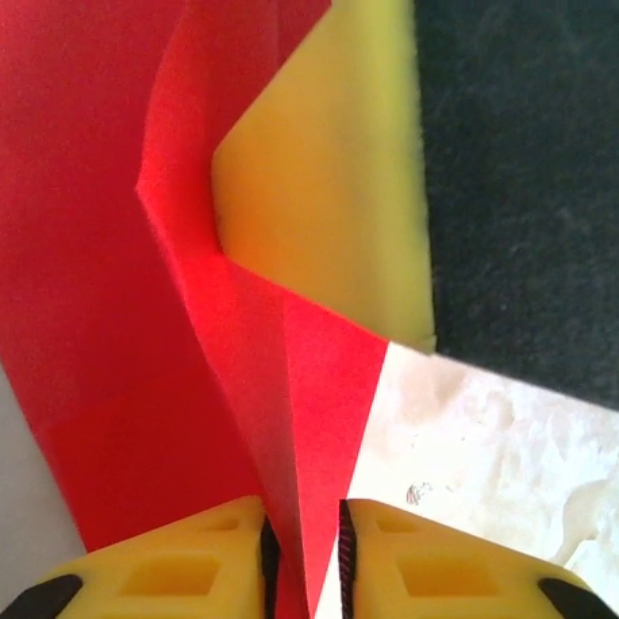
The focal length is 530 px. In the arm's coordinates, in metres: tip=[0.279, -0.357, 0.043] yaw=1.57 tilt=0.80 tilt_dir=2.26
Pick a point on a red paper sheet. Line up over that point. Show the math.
Red paper sheet: pixel (162, 370)
Spot straight below the gripper: (243, 494)
Offset right in the image ≈ -0.018 m
Offset up in the image ≈ 0.026 m
Image right, in the arm's axes = (cos(yaw), sin(yaw)) = (cos(1.57), sin(1.57)) = (0.001, 1.000)
Image up, in the arm's axes = (-sin(yaw), cos(yaw)) = (-1.000, 0.001)
Move = offset right × image right + offset up × image up = -0.018 × (0.001, 1.000) + 0.026 × (-1.000, 0.001) = (-0.026, -0.018) m
New position = tip + move = (0.279, -0.357) + (-0.026, -0.018) = (0.253, -0.375) m
Length of the move = √((-0.026)² + (-0.018)²) = 0.032 m
Lined up to begin with (within 0.02 m)? 0.032 ≥ 0.02, so no
